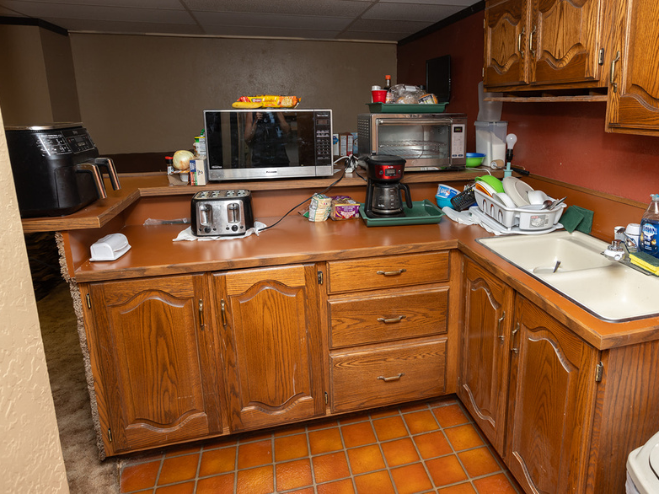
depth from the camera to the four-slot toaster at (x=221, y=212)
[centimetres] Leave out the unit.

228.8

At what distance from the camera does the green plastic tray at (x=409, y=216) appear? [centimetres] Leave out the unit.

255.3

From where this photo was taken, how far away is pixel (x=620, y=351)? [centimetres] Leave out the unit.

157.1

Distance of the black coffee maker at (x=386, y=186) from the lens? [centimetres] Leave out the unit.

254.8

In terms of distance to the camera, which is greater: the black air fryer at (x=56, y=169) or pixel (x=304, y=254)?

pixel (x=304, y=254)

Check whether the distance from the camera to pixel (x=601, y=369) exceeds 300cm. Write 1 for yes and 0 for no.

0

